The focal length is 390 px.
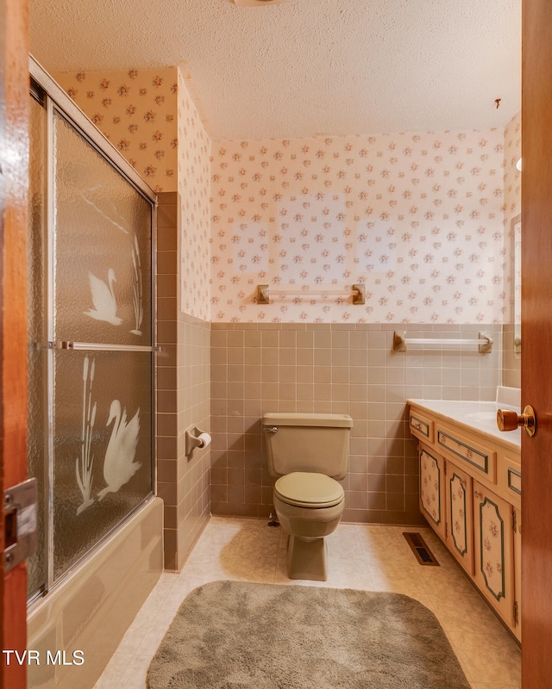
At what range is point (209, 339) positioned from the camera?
8.27 ft

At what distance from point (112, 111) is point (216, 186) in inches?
29.3

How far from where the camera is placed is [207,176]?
2.48 meters

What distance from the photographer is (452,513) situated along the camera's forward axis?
1.86 m

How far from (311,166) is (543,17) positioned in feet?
6.01

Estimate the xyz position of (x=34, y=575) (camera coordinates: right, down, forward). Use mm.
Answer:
(-650, 625, 1042)

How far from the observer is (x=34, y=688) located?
3.17 feet

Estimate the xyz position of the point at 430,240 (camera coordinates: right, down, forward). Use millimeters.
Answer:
(978, -656, 2439)

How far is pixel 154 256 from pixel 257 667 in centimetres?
173

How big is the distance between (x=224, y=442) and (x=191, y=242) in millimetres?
1269

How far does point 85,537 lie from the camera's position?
129 cm

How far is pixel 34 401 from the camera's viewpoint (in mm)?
1038

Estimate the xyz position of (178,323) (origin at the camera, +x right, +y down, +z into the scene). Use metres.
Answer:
(-0.48, -0.11, 1.92)

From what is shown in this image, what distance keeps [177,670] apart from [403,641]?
2.68ft

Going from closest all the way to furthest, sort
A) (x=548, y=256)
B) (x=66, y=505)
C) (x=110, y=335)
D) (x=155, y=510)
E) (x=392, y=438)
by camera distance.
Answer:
(x=548, y=256) < (x=66, y=505) < (x=110, y=335) < (x=155, y=510) < (x=392, y=438)

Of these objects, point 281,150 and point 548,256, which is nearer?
point 548,256

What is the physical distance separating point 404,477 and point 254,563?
3.47 feet

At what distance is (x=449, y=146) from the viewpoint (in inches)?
95.4

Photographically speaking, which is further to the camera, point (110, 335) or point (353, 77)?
point (353, 77)

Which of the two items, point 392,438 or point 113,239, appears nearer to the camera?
point 113,239

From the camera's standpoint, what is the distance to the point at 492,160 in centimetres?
240

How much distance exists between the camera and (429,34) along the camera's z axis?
1.70 meters

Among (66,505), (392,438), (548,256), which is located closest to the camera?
(548,256)
